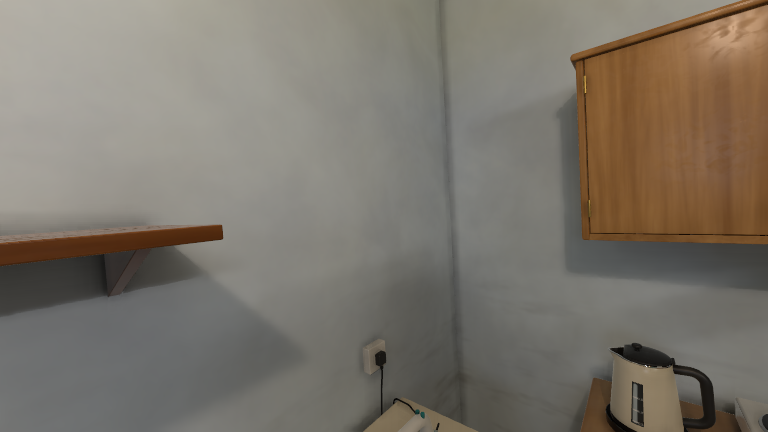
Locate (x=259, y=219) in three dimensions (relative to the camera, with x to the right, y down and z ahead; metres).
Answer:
(-0.306, 0.009, 0.735)

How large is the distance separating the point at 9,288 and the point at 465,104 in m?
1.476

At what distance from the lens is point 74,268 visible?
49.2cm

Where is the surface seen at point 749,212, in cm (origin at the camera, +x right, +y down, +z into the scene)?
(83.8, -0.8, 68.5)

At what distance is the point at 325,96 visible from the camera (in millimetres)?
901

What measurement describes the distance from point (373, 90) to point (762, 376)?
58.15 inches

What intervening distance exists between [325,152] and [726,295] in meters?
1.289

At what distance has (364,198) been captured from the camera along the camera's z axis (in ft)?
3.346

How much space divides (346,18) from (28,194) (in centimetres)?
90.6

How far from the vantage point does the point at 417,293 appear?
4.101 ft

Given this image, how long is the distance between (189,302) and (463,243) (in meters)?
1.147

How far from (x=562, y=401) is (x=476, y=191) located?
0.934 meters

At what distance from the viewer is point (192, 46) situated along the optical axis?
63.2 cm

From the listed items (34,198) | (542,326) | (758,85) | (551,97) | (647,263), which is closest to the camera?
(34,198)

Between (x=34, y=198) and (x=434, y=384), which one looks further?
(x=434, y=384)

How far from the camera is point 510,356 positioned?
1339 millimetres

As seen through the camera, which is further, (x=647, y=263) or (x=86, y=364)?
(x=647, y=263)

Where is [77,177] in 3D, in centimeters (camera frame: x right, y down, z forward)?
(-51.0, -6.4, 49.7)

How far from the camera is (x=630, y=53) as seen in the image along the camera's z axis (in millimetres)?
799

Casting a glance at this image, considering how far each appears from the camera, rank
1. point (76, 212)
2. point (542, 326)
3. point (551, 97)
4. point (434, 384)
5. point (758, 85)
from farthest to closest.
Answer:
1. point (434, 384)
2. point (542, 326)
3. point (551, 97)
4. point (758, 85)
5. point (76, 212)

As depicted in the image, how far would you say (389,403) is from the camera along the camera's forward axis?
1095 millimetres

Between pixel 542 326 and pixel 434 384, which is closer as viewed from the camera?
pixel 542 326

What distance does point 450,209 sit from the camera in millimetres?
1482
